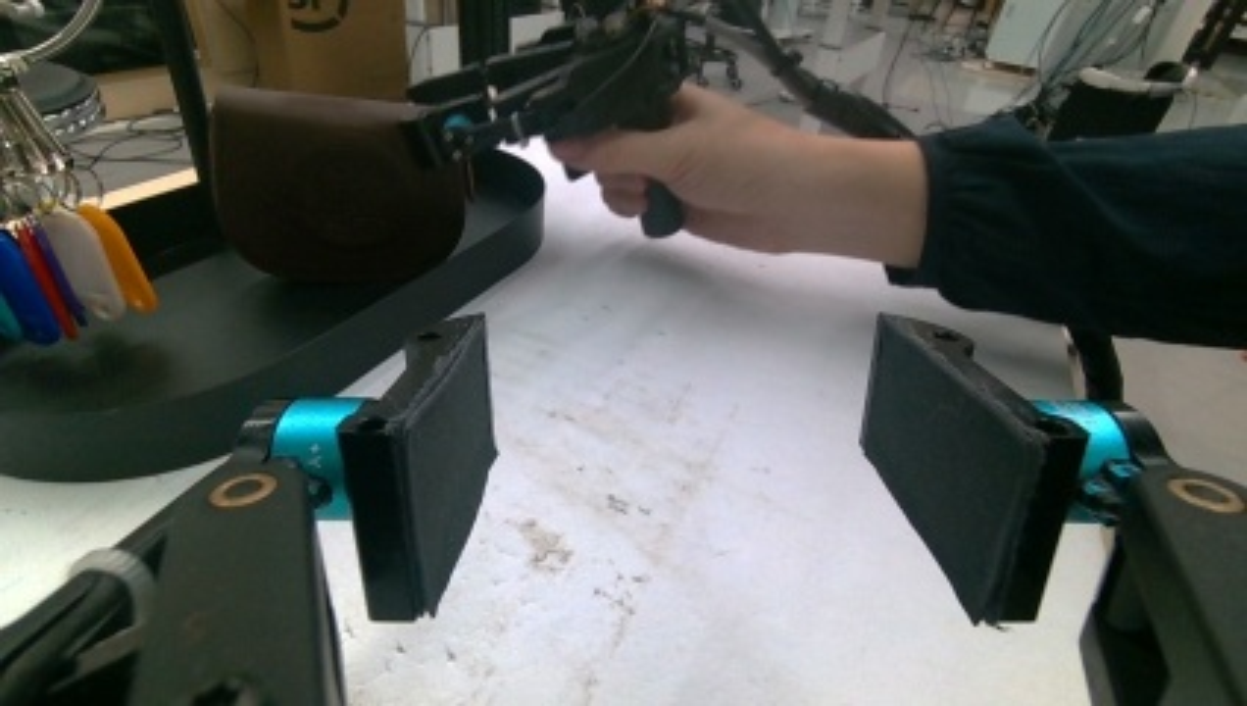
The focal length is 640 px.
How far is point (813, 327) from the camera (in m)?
0.33
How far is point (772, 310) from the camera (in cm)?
34.2
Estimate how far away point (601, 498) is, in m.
0.23
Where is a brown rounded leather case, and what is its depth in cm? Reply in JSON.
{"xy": [336, 213], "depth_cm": 29.2}
